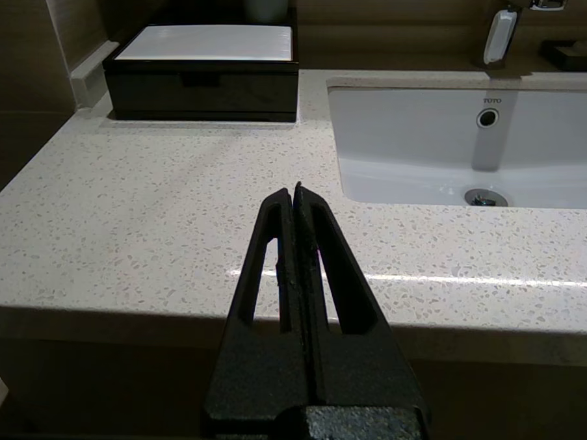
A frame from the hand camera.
I want to know how far pixel (253,41) is from the camera. Report lengths in cm.
Answer: approx. 51.0 cm
What is the distance between the camera and pixel (372,177), in cm?
Answer: approx. 65.6 cm
Measure how far pixel (246,175) and pixel (372,177) are from each other. Report lengths in cm.
Answer: approx. 30.2 cm
Of the two, pixel (164,253) and pixel (406,51), which is closest to the camera?
Answer: pixel (164,253)
Checking: how far is pixel (93,201) from my camera right now, in cm?
Answer: approx. 36.2 cm
Pixel (164,368) nearer to the lens than pixel (246,175)? (yes/no)
Answer: yes
Judging from the image, how far is pixel (164,368) from pixel (406,51), in cm?
Answer: approx. 58.8 cm
If I drew a straight line from pixel (164,253) to pixel (93,201), how long would it be, in cm?
Answer: approx. 10.0 cm
